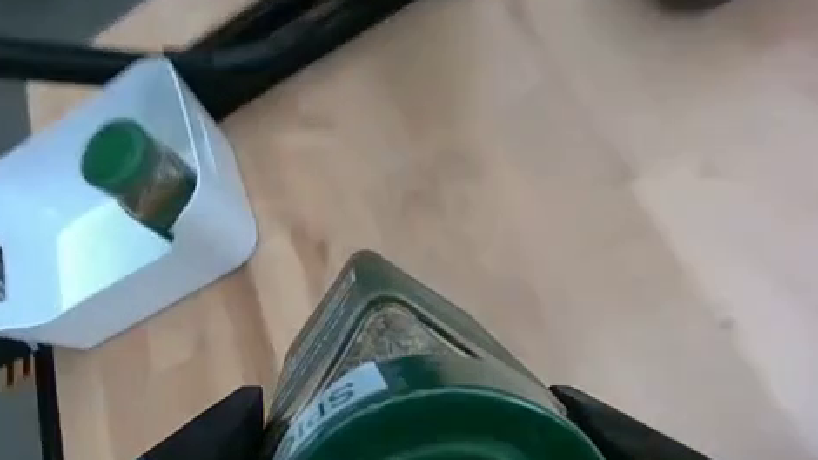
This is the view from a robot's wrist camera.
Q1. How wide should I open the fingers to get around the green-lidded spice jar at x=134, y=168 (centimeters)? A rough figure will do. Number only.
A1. 4

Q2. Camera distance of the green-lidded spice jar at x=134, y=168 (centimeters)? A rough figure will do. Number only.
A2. 31

